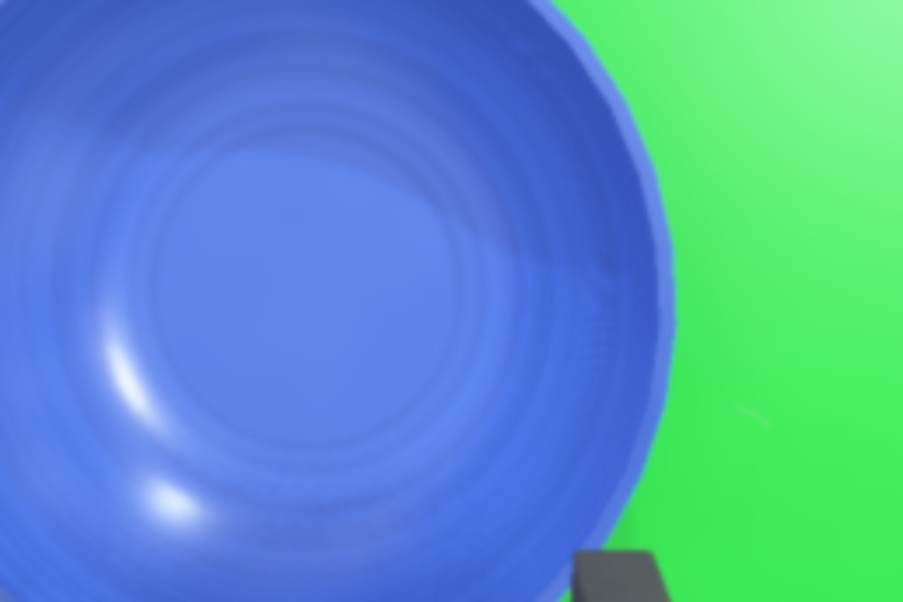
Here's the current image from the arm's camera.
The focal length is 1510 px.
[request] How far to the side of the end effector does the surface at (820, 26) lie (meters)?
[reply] 0.108 to the right
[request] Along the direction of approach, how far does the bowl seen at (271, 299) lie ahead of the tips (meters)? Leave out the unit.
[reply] 0.168
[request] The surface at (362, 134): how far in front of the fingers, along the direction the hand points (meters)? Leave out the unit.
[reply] 0.176
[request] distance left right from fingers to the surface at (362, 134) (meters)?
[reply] 0.014 to the right
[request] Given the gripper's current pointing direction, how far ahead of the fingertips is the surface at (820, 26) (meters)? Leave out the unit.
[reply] 0.168
